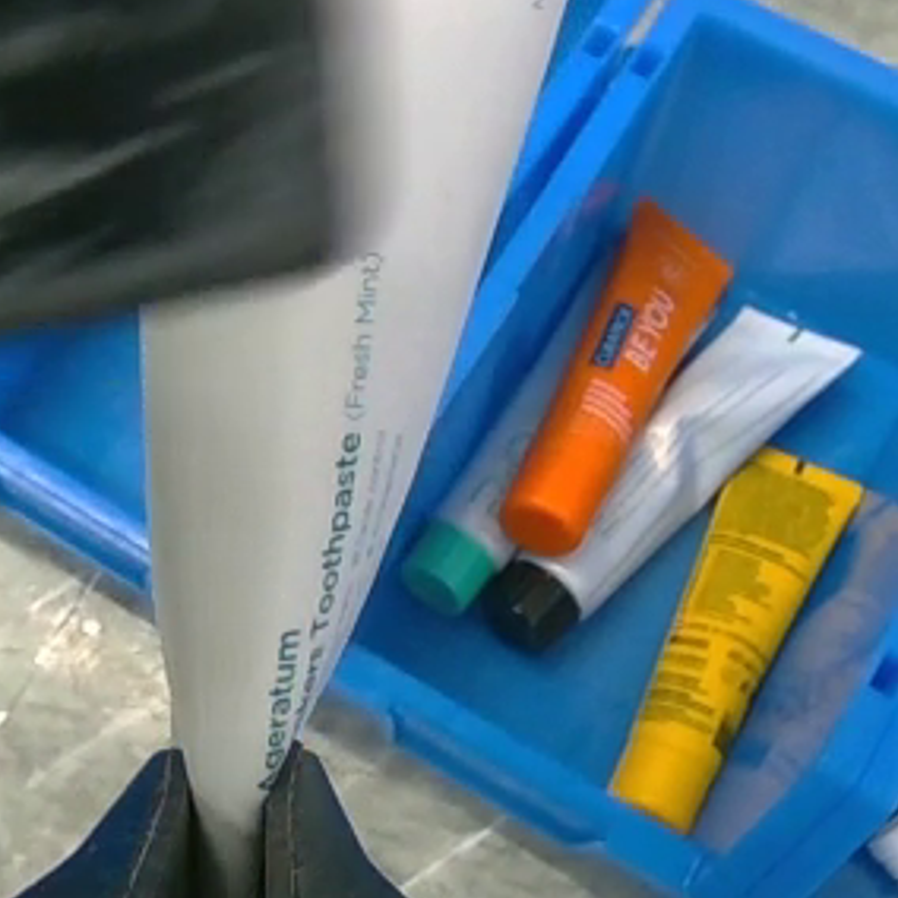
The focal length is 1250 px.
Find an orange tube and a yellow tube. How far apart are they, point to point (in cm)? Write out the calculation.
Orange tube: pixel (624, 377), depth ≈ 41.2 cm
Yellow tube: pixel (750, 618), depth ≈ 41.2 cm
Gap across the image ≈ 9.0 cm
Depth gap = 41.2 - 41.2 = 0.0 cm
Distance = sqrt(gap across the image^2 + depth gap^2) = sqrt(9.0^2 + 0.0^2) = 9.0 cm
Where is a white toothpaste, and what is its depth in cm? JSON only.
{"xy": [317, 479], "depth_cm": 11.5}
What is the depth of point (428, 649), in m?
0.432
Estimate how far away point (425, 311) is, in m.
0.116
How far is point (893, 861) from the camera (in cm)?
40.0
